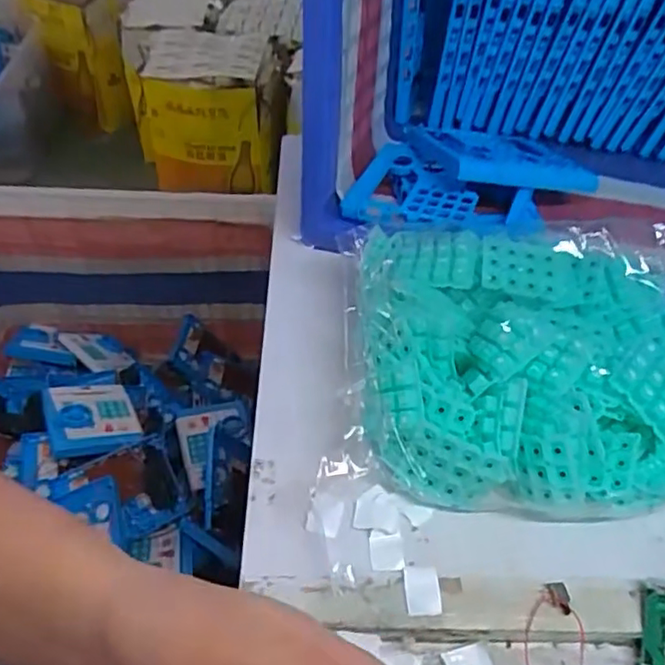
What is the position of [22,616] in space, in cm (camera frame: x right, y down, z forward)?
(-12.1, 11.1, 23.8)

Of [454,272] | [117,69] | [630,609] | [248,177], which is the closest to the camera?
[630,609]

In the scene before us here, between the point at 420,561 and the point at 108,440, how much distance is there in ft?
2.177

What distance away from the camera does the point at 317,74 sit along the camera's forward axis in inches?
22.15

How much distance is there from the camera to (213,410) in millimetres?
1117

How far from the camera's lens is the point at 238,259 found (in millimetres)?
1192

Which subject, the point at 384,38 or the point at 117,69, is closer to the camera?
the point at 384,38

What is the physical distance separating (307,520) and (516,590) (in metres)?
0.135

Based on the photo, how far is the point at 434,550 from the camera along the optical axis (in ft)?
1.268

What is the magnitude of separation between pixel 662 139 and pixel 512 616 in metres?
0.594

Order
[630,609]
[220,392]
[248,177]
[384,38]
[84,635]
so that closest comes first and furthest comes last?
[84,635] < [630,609] < [384,38] < [220,392] < [248,177]

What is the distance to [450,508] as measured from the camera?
0.403m

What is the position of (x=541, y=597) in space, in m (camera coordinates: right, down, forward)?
(0.125, 0.160, 0.367)

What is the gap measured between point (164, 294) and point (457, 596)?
3.337 feet

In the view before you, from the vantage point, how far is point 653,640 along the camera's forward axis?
352mm

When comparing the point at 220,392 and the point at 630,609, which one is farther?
the point at 220,392

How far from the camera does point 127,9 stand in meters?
1.732

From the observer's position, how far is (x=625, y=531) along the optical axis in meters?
0.399

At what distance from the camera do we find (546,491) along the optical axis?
38.4 centimetres

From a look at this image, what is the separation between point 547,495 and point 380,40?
1.559 feet

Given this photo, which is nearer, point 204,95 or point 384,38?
point 384,38

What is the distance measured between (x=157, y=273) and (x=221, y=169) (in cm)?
52.9

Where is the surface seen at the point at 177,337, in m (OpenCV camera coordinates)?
(-0.336, 0.011, 1.339)
